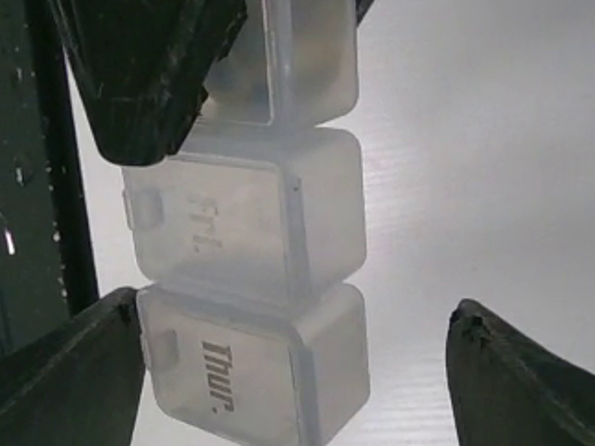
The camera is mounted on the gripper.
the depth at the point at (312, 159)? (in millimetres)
It's about 110 millimetres away.
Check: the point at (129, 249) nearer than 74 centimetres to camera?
Yes.
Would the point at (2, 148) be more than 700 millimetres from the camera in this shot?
No.
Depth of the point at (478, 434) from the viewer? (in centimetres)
That's 12.0 centimetres.
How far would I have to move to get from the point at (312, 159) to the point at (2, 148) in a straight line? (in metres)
Close to 0.332 metres.
